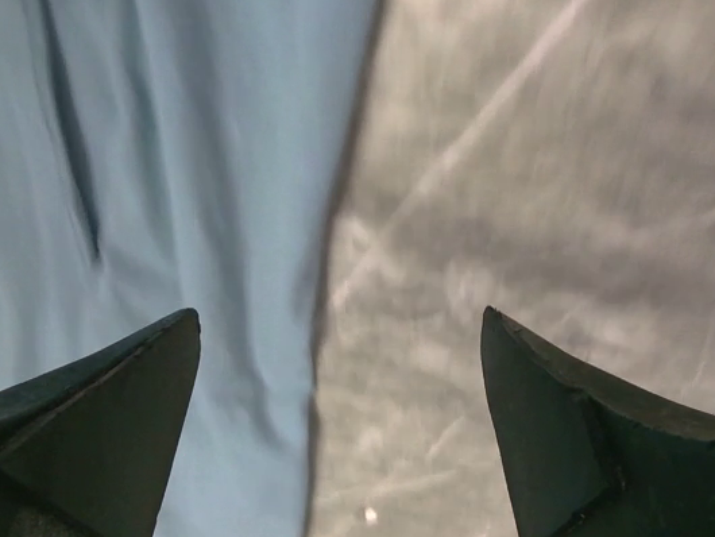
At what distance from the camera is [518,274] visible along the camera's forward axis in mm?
201

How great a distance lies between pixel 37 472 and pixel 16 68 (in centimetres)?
20.5

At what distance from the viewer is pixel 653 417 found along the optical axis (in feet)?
0.247

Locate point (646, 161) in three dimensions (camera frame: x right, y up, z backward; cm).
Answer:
(9.7, 3.6, -17.5)

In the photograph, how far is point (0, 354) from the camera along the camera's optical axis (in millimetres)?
288

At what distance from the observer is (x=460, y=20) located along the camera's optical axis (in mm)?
172

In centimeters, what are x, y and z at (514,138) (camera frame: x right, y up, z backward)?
(5.4, 4.5, -18.2)

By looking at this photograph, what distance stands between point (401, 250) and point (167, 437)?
114 mm

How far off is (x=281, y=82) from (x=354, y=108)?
2.9 cm

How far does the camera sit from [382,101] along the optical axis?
7.39 inches

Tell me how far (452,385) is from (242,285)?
0.330 ft

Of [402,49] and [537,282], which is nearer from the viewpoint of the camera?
[402,49]

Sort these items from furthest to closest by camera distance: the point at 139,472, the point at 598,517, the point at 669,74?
the point at 669,74, the point at 139,472, the point at 598,517

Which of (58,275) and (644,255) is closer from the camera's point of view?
(644,255)

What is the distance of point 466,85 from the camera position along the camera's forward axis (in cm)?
17.9

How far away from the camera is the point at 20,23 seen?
20.8 cm

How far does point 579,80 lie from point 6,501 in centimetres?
18.1

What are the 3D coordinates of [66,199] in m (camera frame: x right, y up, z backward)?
(-0.131, 0.031, -0.236)

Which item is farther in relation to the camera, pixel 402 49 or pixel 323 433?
pixel 323 433

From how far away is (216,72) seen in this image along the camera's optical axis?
0.197 metres

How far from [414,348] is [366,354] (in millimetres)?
22

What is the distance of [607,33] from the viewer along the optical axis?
0.163 m

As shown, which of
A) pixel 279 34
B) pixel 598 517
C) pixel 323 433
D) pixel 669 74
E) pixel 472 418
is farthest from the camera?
pixel 323 433
